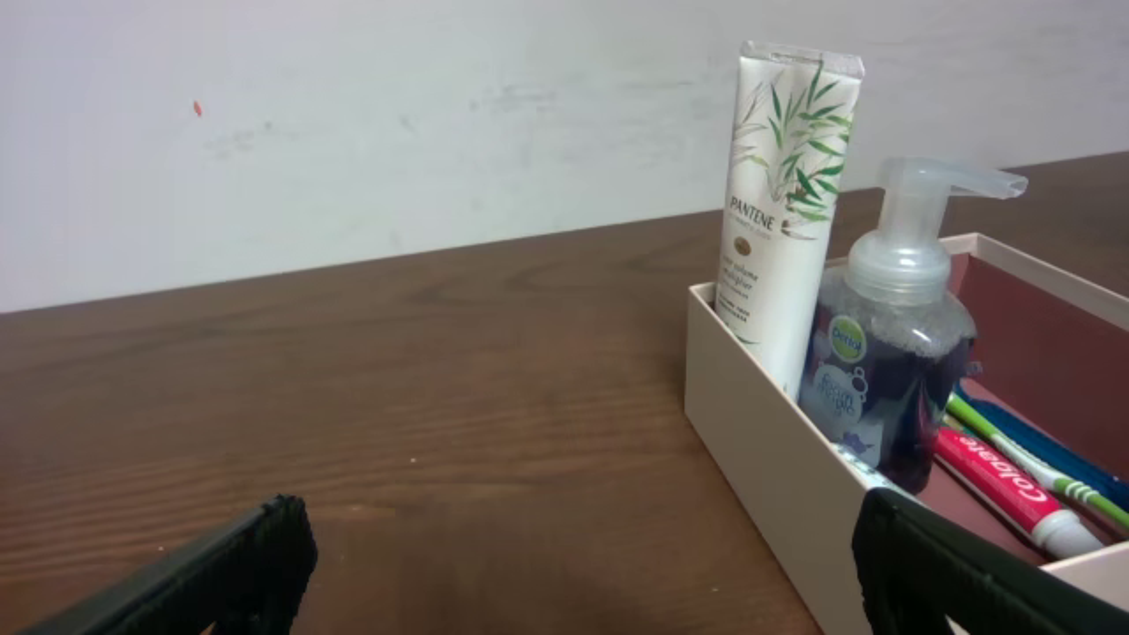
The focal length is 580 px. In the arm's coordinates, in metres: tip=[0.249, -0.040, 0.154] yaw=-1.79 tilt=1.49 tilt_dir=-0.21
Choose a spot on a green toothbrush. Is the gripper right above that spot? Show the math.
Green toothbrush: at (1052, 478)
Spot straight below the gripper: below the picture
Error right in the picture ≈ 0.235 m
Error up in the picture ≈ 0.140 m
Picture right, in the arm's axes = (cos(yaw), sin(yaw)) = (cos(-1.79), sin(-1.79)) = (-0.217, -0.976)
Picture up, in the arm's axes = (-sin(yaw), cos(yaw)) = (0.976, -0.217)
Move = error right × picture right + error up × picture up = 0.235 × (-0.217, -0.976) + 0.140 × (0.976, -0.217) = (0.086, -0.260) m
New position = tip + move = (0.249, -0.040) + (0.086, -0.260) = (0.335, -0.300) m
Distance to move = √(0.086² + (-0.260)²) = 0.274 m
Lined up (within 0.02 m)? 0.274 ≥ 0.02, so no
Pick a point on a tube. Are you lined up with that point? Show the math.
Tube: at (798, 82)
Spot straight below the gripper: below the picture
Error right in the picture ≈ 0.095 m
Error up in the picture ≈ 0.182 m
Picture right, in the arm's axes = (cos(yaw), sin(yaw)) = (cos(-1.79), sin(-1.79)) = (-0.217, -0.976)
Picture up, in the arm's axes = (-sin(yaw), cos(yaw)) = (0.976, -0.217)
Move = error right × picture right + error up × picture up = 0.095 × (-0.217, -0.976) + 0.182 × (0.976, -0.217) = (0.157, -0.132) m
New position = tip + move = (0.249, -0.040) + (0.157, -0.132) = (0.406, -0.172) m
Distance to move = √(0.157² + (-0.132)²) = 0.205 m
Lined up (within 0.02 m)? 0.205 ≥ 0.02, so no
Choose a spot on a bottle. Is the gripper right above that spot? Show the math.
Bottle: at (891, 327)
Spot straight below the gripper: below the picture
Error right in the picture ≈ 0.142 m
Error up in the picture ≈ 0.154 m
Picture right, in the arm's axes = (cos(yaw), sin(yaw)) = (cos(-1.79), sin(-1.79)) = (-0.217, -0.976)
Picture up, in the arm's axes = (-sin(yaw), cos(yaw)) = (0.976, -0.217)
Move = error right × picture right + error up × picture up = 0.142 × (-0.217, -0.976) + 0.154 × (0.976, -0.217) = (0.119, -0.172) m
New position = tip + move = (0.249, -0.040) + (0.119, -0.172) = (0.368, -0.212) m
Distance to move = √(0.119² + (-0.172)²) = 0.209 m
Lined up (within 0.02 m)? 0.209 ≥ 0.02, so no
